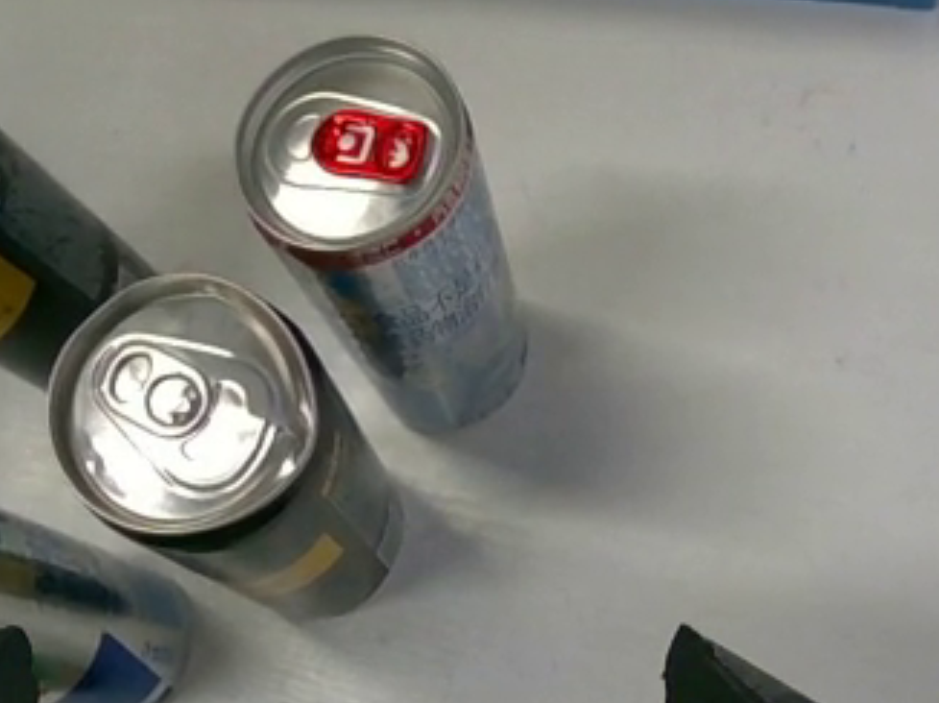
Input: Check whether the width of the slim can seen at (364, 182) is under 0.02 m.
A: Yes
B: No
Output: B: No
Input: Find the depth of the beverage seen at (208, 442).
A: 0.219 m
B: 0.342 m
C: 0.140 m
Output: A: 0.219 m
